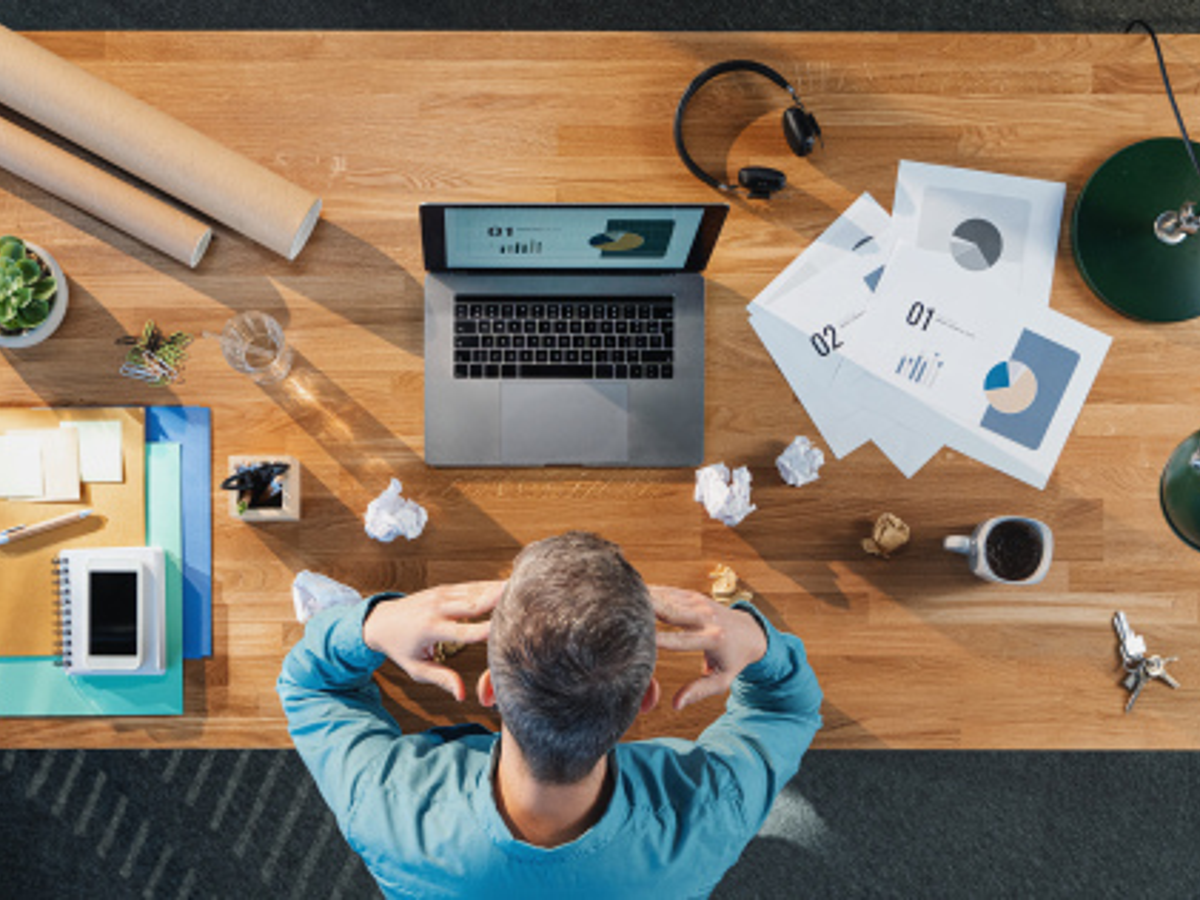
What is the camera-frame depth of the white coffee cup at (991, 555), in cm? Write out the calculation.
Edge pixels: (943, 547), (1053, 547)
True size across the line of sight ≈ 16.4 cm
Apparent size = 1053 − 943 = 110 px
Focal length ≈ 910 px
Distance from the camera = focal length × true size ÷ apparent size = 910 × 16.4 ÷ 110 = 135.7 cm
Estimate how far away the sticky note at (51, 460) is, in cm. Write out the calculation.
Edge pixels: (47, 428), (47, 502)
True size across the line of sight ≈ 11.2 cm
Apparent size = 502 − 428 = 74 px
Distance from the camera = focal length × true size ÷ apparent size = 910 × 11.2 ÷ 74 = 137.7 cm
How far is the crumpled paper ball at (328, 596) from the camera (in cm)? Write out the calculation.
Edge pixels: (295, 618), (359, 592)
True size across the line of sight ≈ 10.3 cm
Apparent size = √((359 − 295)² + (618 − 592)²) = 69 px
Distance from the camera = focal length × true size ÷ apparent size = 910 × 10.3 ÷ 69 = 135.8 cm
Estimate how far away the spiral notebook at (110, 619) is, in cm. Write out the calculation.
Edge pixels: (110, 547), (110, 676)
True size across the line of sight ≈ 19.1 cm
Apparent size = 676 − 547 = 129 px
Distance from the camera = focal length × true size ÷ apparent size = 910 × 19.1 ÷ 129 = 134.7 cm
